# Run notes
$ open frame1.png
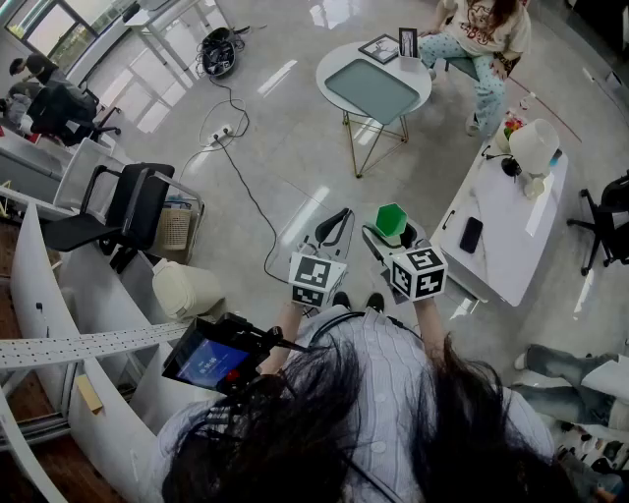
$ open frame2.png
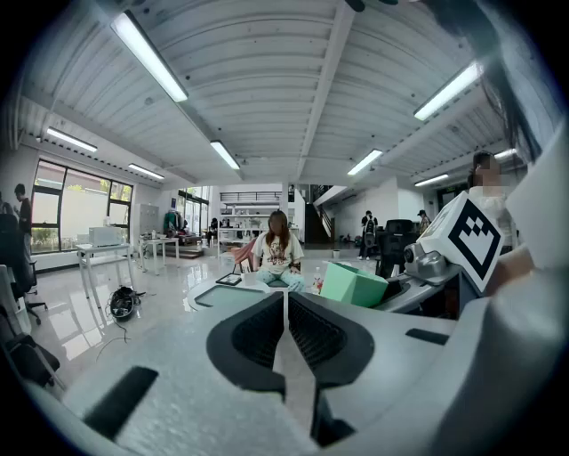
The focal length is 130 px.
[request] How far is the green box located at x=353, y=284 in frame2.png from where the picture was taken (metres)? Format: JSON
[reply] {"answer_m": 0.10}
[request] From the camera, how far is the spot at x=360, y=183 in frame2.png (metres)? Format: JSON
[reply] {"answer_m": 4.59}
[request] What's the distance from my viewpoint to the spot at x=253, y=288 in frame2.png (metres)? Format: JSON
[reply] {"answer_m": 0.81}
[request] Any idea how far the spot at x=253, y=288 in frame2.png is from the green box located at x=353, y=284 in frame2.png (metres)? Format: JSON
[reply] {"answer_m": 0.83}
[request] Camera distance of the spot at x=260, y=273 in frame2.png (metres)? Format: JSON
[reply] {"answer_m": 1.36}
